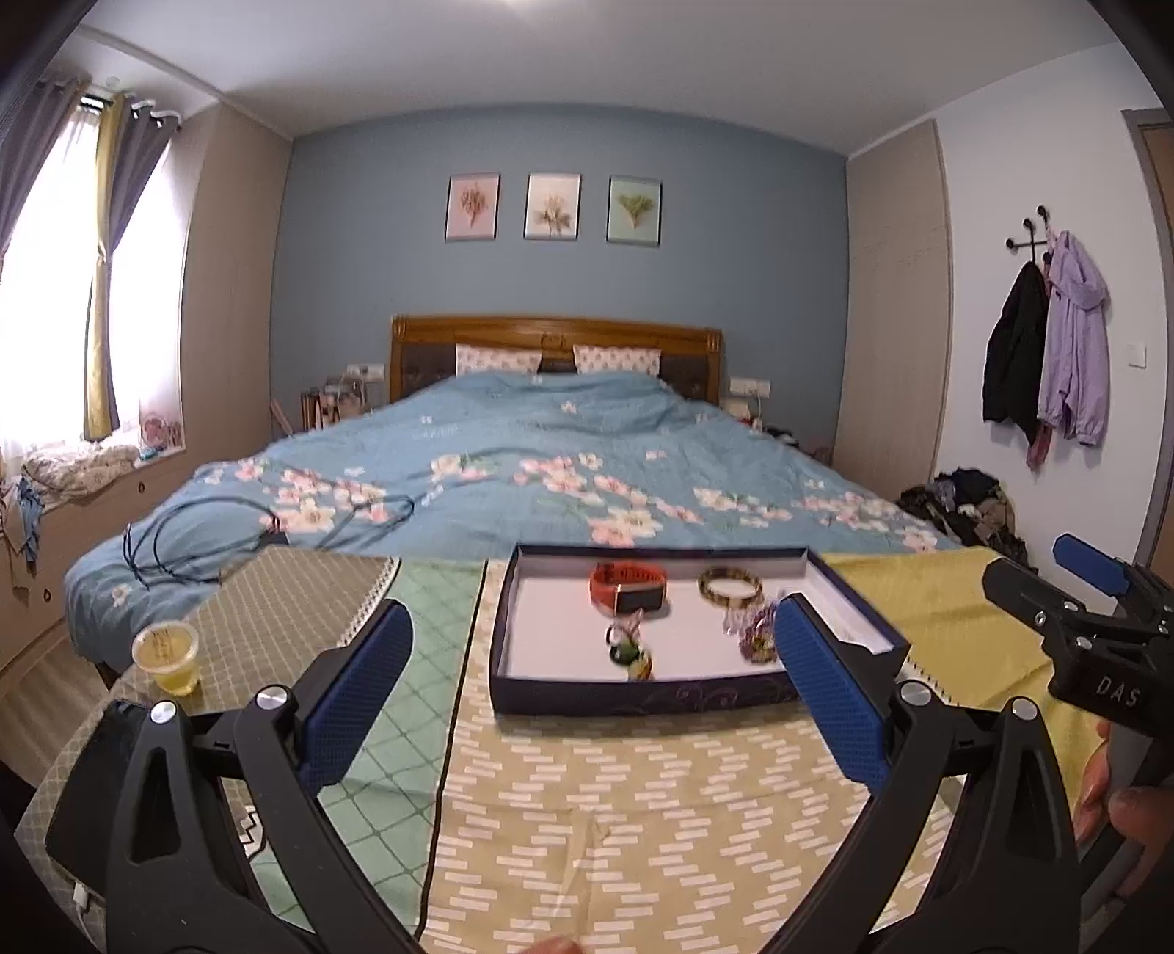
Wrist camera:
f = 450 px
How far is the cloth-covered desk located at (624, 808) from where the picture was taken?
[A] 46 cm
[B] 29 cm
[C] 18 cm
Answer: C
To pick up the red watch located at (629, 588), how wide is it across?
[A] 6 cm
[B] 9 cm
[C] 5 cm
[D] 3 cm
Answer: A
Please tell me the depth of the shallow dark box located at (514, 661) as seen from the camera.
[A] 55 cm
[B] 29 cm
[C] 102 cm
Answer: B
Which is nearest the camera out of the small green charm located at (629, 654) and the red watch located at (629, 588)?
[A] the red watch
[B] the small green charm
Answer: B
